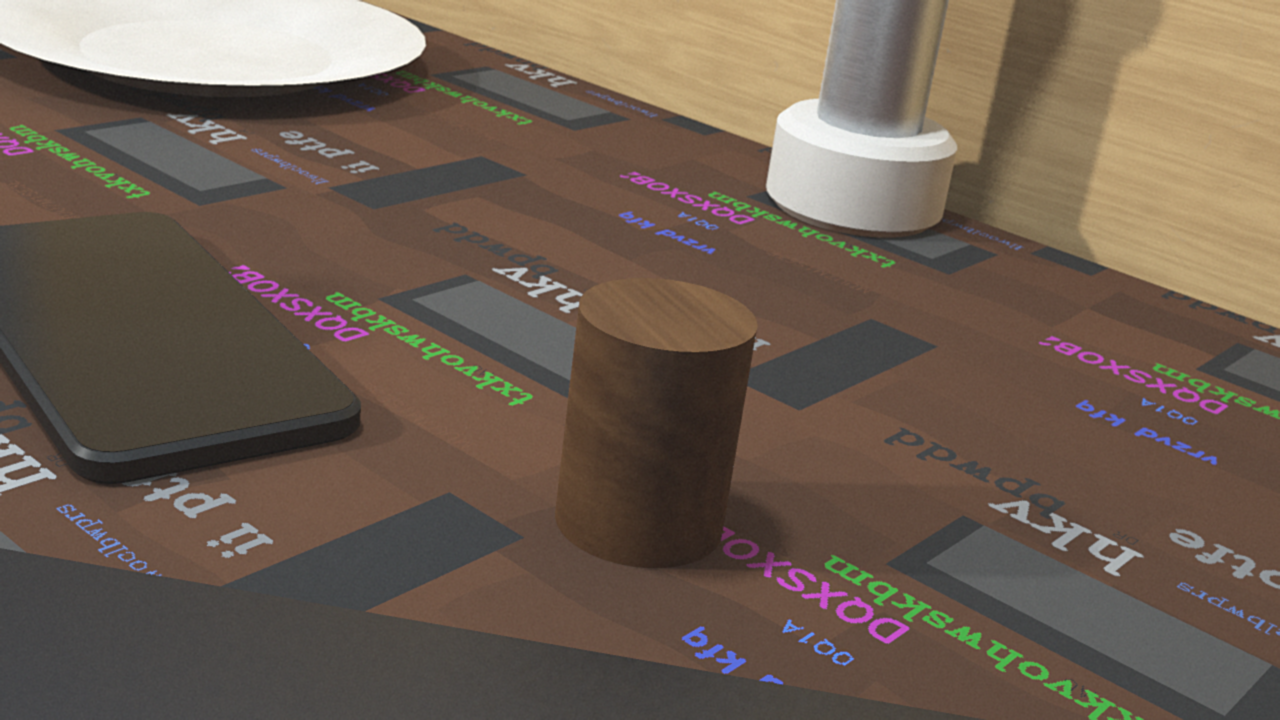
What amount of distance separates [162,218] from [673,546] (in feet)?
0.73

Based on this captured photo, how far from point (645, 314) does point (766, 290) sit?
174 mm

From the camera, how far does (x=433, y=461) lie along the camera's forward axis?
0.38 m

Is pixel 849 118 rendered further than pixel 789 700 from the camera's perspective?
Yes

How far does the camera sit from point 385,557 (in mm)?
335

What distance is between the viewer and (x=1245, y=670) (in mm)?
336

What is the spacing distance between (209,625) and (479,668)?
5.1 cm

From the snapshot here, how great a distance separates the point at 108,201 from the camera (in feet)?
1.66

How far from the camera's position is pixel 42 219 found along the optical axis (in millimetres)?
484

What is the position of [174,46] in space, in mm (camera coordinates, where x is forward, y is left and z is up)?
(670, 204, 137)

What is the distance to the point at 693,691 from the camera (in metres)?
0.28

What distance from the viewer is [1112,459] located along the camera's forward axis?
0.42 metres

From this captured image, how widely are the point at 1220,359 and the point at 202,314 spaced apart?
319 mm

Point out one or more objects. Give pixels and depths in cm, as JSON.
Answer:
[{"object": "phone", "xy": [153, 352], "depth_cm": 39.2}, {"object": "plate", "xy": [213, 42], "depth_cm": 68.3}]

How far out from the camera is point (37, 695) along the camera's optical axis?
26.2 centimetres

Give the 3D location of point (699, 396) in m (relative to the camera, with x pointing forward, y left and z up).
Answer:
(0.327, -0.013, -0.008)

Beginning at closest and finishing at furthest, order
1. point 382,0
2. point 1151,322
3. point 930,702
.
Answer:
point 930,702, point 1151,322, point 382,0

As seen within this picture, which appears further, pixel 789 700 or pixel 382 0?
pixel 382 0
